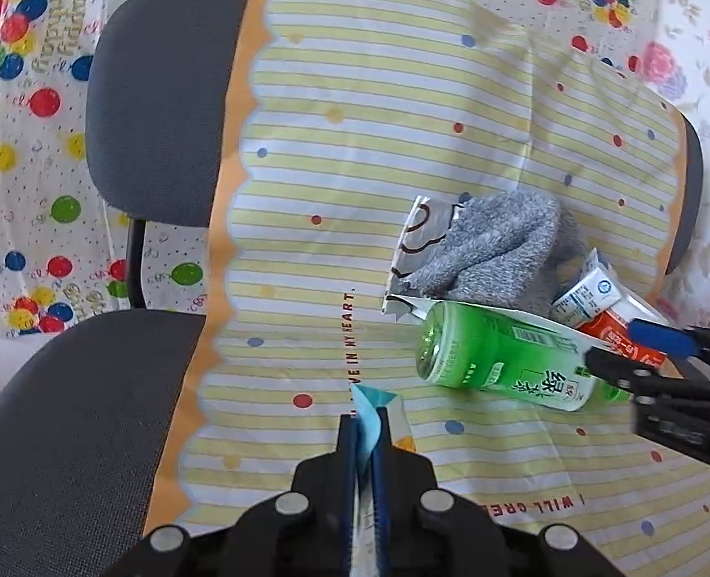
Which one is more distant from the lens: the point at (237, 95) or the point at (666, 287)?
the point at (666, 287)
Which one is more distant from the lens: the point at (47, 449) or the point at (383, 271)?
the point at (383, 271)
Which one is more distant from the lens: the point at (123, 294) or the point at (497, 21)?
the point at (123, 294)
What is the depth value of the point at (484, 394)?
31.7 centimeters
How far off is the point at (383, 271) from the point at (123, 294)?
44.5 centimeters
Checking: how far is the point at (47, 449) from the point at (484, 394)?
35.1 centimeters
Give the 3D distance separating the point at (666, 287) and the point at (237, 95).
87.4 centimeters
